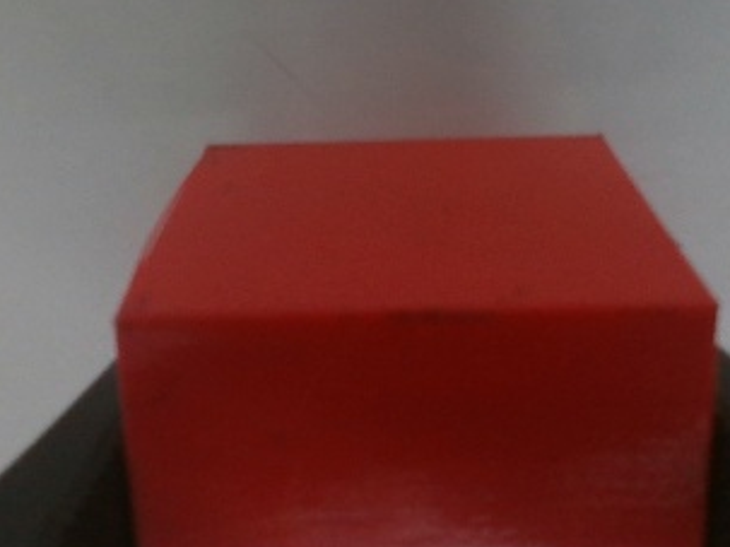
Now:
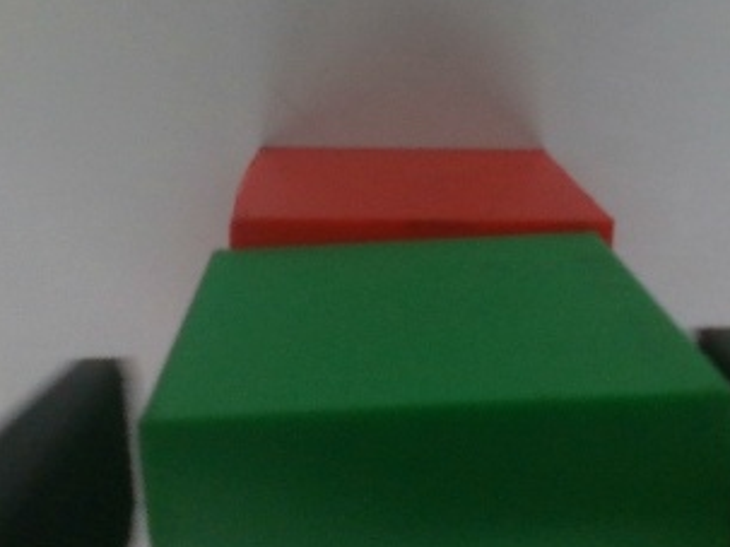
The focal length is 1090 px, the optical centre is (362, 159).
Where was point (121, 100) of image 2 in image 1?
[78, 59]
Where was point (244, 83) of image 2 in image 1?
[228, 38]
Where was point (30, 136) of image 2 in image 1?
out of view
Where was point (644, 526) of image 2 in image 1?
moved
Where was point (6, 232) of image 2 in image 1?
out of view
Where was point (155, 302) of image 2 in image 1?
hidden
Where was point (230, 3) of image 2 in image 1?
out of view
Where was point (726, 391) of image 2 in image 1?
on the gripper
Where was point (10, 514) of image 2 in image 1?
on the gripper
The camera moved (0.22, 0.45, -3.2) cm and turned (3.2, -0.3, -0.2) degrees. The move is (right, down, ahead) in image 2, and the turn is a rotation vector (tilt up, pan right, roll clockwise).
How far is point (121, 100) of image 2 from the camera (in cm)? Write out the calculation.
In image 1: (78, 59)
Lens distortion: small
With the camera's turn undone = (78, 59) rotated by (-3.2, 0.3, 0.2) degrees = (85, 119)
Parallax in x = 85 - 121 = -36 px
Pixels from centre = 85 - 362 = -277 px
Depth = (focal length * move right - pixels from centre * move ahead) / parallax = (1090 * 0.22 - (-277) * (-3.2)) / (-36) = (239.8 - 886.4) / (-36) = -646.6 / (-36) = 18.0 cm
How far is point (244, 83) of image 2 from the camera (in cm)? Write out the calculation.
In image 1: (228, 38)
Lens distortion: small
With the camera's turn undone = (228, 38) rotated by (-3.2, 0.3, 0.2) degrees = (235, 99)
Parallax in y = 99 - 83 = 16 px
Pixels from centre = 99 - 159 = -60 px
Depth = (focal length * move down - pixels from centre * move ahead) / parallax = (1090 * 0.45 - (-60) * (-3.2)) / 16 = (490.5 - 192) / 16 = 298.5 / 16 = 18.7 cm
